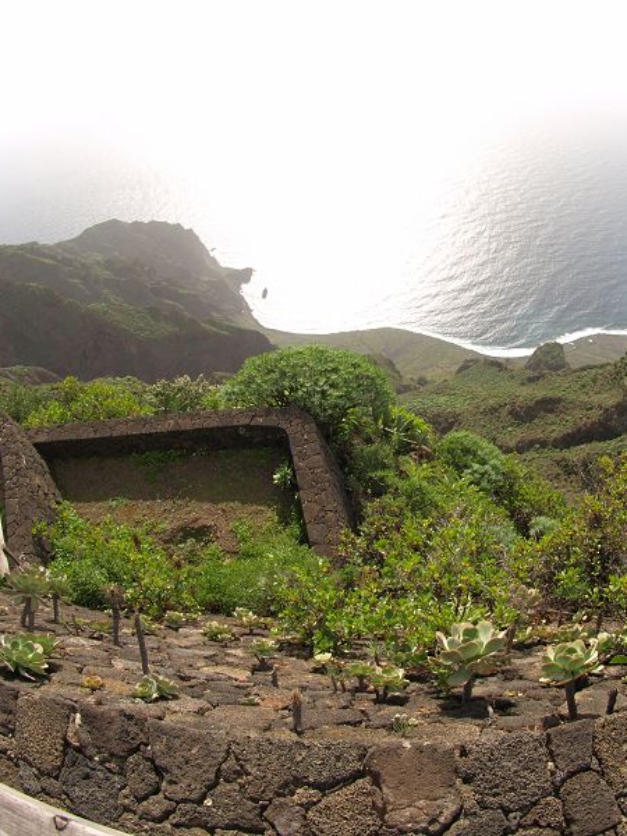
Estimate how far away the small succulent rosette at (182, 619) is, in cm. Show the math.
Endpoints: (162, 619), (198, 623)
True span: about 30.5 cm
Apparent span = sqrt((198 - 162)^2 + (623 - 619)^2) = 36 px
Focal length: about 730 px
Depth = focal length * true span / apparent span = 730 * 30.5 / 36 = 618.5 cm
